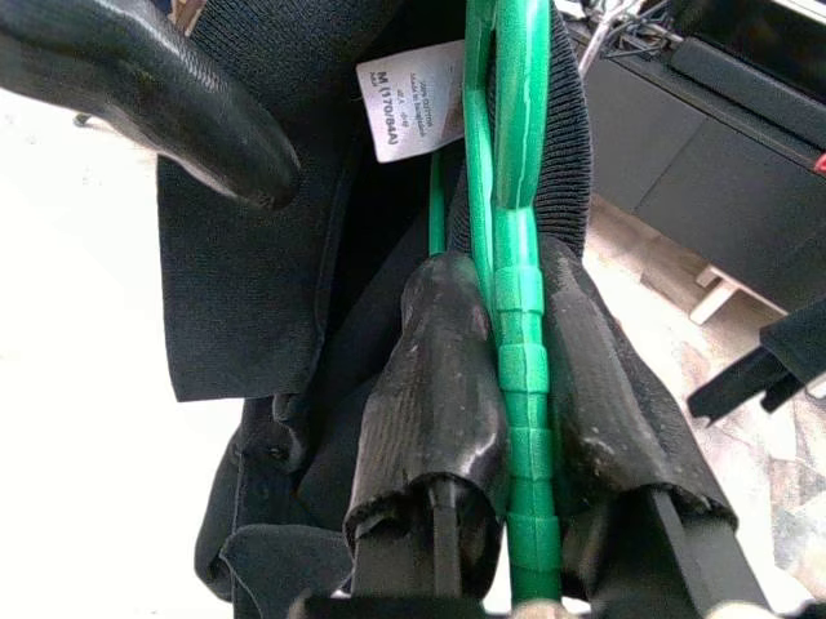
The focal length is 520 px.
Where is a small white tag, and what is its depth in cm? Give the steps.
Position in the image: (411, 101)
Opposite edges: (407, 50), (432, 152)
Size in the image = √((432 − 407)² + (152 − 50)²) = 105 px
Real size ≈ 2.4 cm
Distance = focal length × real size / size in the image = 520 × 2.4 / 105 = 11.9 cm
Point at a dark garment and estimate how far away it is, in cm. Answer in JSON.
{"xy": [260, 270], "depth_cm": 15.6}
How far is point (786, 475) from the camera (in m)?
1.137
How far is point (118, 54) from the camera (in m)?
0.084
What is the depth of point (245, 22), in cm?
10.7
